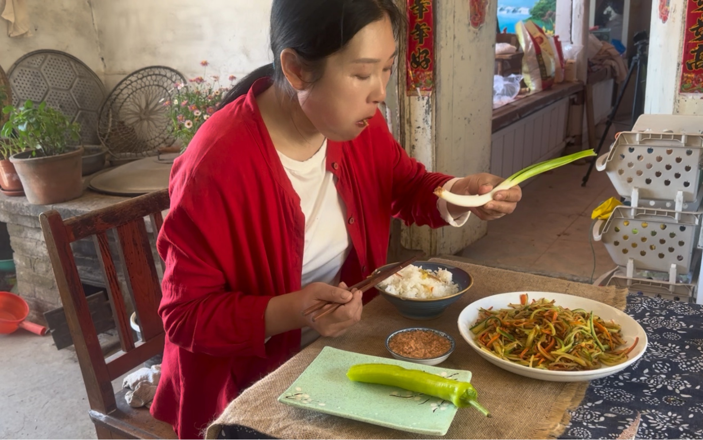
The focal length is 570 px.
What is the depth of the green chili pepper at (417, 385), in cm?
91.5
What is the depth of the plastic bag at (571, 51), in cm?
595.7
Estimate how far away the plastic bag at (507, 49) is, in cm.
551.2
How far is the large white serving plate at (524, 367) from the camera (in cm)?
112.4
